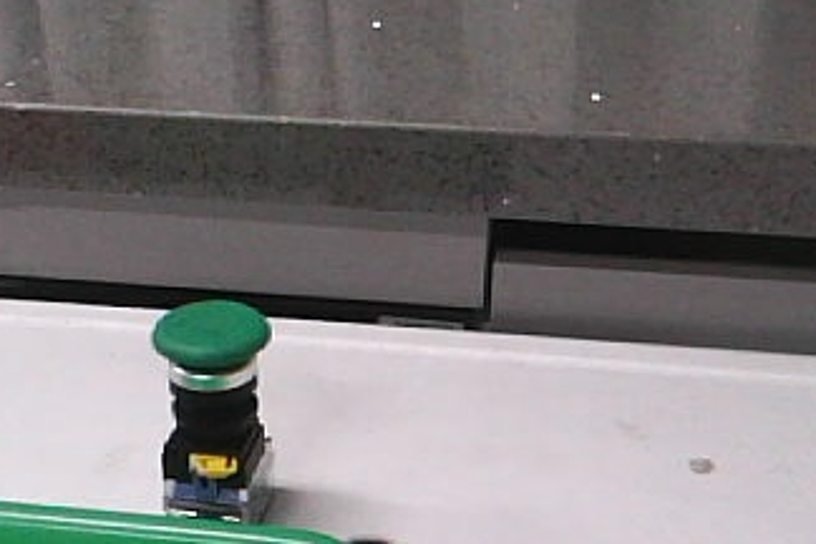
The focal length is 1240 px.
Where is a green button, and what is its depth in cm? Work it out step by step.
Position in the image: (212, 333)
Endpoints: (154, 336), (268, 336)
Span in pixels = 268 - 154 = 114 px
Real span ~ 3.6 cm
Distance = focal length * real span / span in pixels = 1240 * 3.6 / 114 = 39.2 cm
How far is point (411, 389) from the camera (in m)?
0.513
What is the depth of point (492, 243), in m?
0.550
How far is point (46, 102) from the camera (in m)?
0.543
